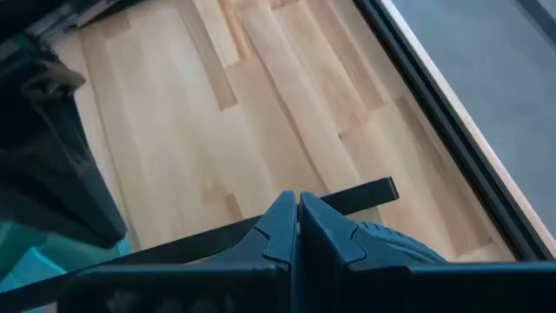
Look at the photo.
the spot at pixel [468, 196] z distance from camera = 28.4 centimetres
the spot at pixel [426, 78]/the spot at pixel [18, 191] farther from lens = the spot at pixel [426, 78]
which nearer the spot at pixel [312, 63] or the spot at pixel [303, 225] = the spot at pixel [303, 225]
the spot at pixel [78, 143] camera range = 12.9 centimetres
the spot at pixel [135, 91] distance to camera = 35.3 centimetres
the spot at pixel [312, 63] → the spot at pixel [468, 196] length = 22.0 centimetres
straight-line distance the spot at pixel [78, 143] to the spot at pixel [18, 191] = 3.0 centimetres
